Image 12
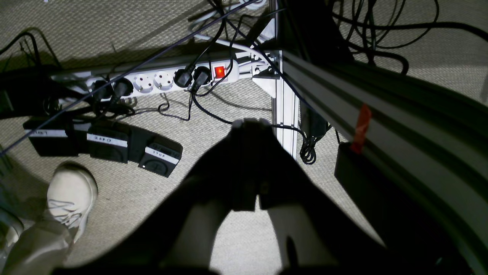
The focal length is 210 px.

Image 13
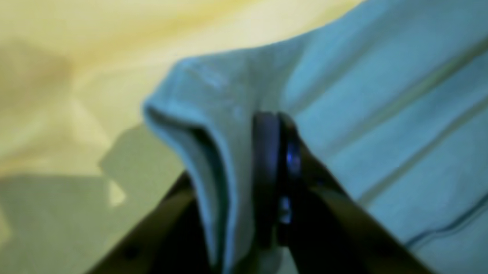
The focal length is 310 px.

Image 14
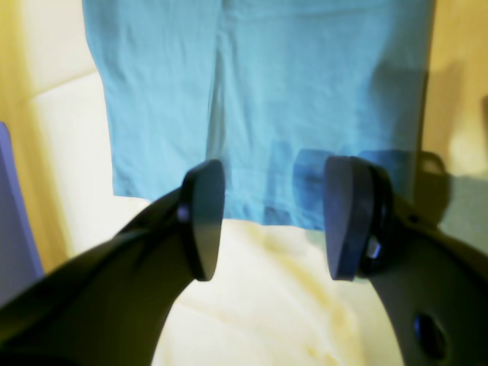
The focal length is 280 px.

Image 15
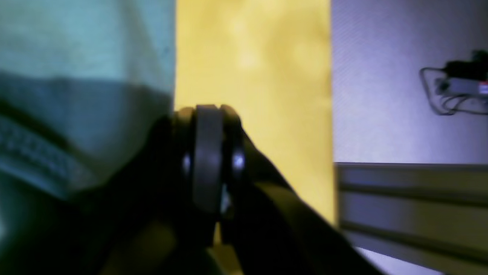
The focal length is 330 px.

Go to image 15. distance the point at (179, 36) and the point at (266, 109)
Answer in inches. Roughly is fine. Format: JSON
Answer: {"value_in": 2}
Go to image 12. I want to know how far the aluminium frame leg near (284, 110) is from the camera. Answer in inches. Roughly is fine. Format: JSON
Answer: {"value_in": 22}
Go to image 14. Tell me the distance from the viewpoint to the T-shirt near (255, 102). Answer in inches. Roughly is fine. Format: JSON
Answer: {"value_in": 7}
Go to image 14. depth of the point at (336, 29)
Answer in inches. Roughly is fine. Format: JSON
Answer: {"value_in": 5}
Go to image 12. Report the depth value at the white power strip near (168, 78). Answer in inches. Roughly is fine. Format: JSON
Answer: {"value_in": 18}
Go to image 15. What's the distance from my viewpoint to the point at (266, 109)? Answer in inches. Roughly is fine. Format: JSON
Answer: {"value_in": 6}
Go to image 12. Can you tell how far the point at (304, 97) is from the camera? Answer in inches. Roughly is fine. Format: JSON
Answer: {"value_in": 13}
